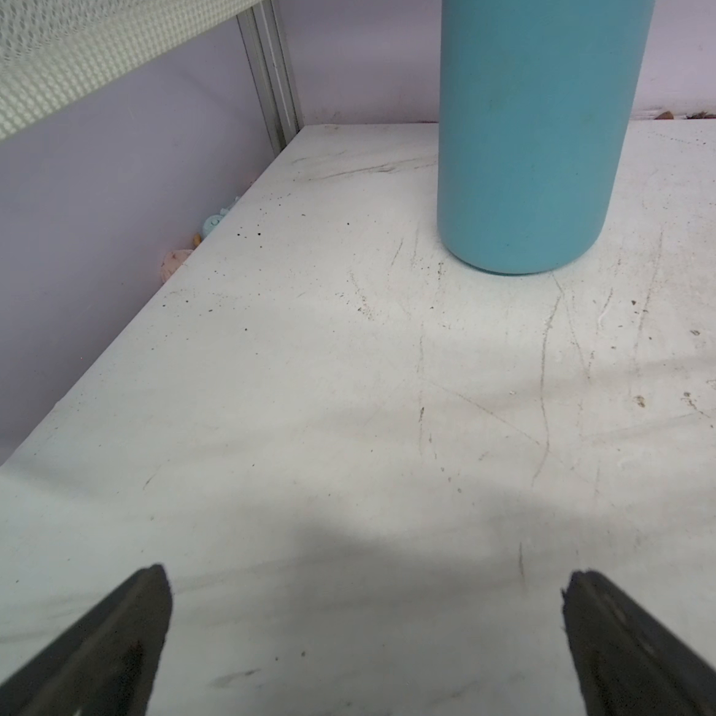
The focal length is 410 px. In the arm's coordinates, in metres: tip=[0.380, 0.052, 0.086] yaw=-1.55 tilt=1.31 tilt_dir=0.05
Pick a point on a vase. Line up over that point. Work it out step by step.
Vase: at (526, 138)
Where the gripper would land: (394, 668)
Error right in the picture ≈ 0.076 m
Error up in the picture ≈ 0.169 m
Picture right, in the arm's axes = (cos(yaw), sin(yaw)) = (cos(-1.55), sin(-1.55)) = (0.021, -1.000)
Picture up, in the arm's axes = (-sin(yaw), cos(yaw)) = (1.000, 0.021)
Move = error right × picture right + error up × picture up = 0.076 × (0.021, -1.000) + 0.169 × (1.000, 0.021) = (0.171, -0.072) m
New position = tip + move = (0.380, 0.052) + (0.171, -0.072) = (0.551, -0.020) m
Distance to move = √(0.171² + (-0.072)²) = 0.186 m
Already lined up (within 0.02 m)? 0.186 ≥ 0.02, so no
